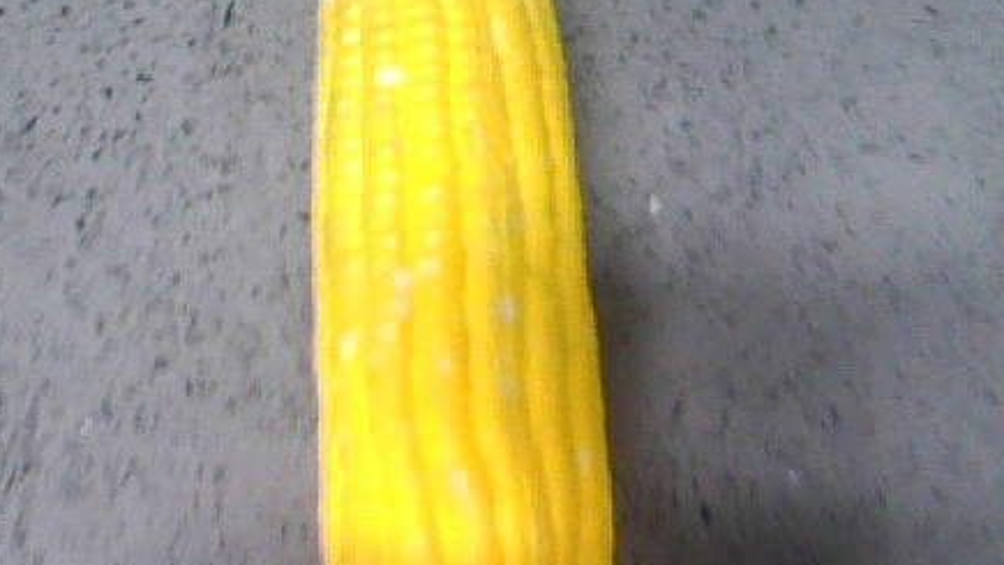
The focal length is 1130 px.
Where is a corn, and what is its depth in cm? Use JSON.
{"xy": [465, 478], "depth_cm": 17.7}
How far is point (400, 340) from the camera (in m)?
0.183
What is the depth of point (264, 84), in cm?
23.8
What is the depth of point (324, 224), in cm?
19.6
